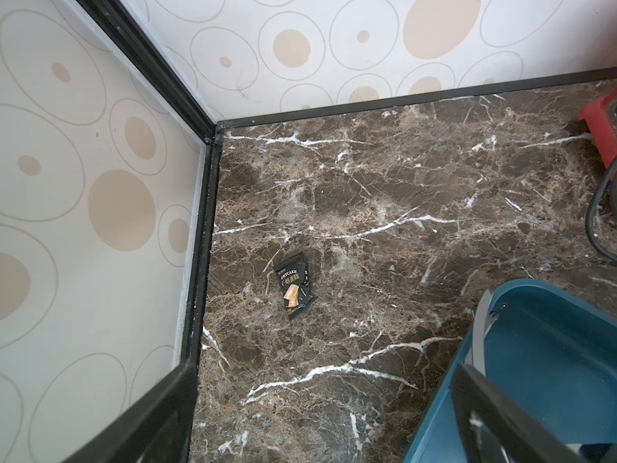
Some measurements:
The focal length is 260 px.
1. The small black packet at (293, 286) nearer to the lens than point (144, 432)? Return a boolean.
false
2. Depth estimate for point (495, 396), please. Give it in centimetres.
about 7.2 centimetres
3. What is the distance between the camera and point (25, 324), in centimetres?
about 26.5 centimetres
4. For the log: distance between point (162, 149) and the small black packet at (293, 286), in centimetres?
about 31.5 centimetres
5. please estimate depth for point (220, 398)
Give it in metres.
about 0.371 metres
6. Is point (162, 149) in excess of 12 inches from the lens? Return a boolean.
true
